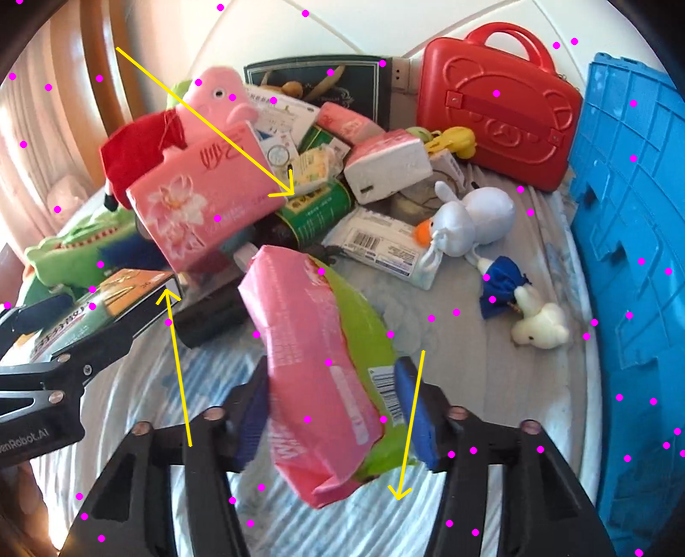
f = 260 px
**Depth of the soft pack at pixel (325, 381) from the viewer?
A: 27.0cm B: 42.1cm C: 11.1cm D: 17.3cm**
C

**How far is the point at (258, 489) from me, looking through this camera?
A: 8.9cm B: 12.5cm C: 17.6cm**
B

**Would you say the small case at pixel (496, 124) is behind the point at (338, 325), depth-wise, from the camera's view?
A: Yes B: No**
A

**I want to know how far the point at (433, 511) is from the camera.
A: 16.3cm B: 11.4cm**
B

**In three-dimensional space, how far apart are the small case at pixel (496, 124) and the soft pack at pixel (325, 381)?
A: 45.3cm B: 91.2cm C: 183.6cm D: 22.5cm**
A

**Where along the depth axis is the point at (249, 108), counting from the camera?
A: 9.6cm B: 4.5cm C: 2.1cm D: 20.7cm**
D

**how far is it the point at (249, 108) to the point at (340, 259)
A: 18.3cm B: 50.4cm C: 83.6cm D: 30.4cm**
A

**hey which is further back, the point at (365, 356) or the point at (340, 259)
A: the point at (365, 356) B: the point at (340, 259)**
B

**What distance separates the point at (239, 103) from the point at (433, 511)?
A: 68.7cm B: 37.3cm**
B

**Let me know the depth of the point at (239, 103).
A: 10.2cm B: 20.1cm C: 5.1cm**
B

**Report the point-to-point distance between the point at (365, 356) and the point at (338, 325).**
2.0cm

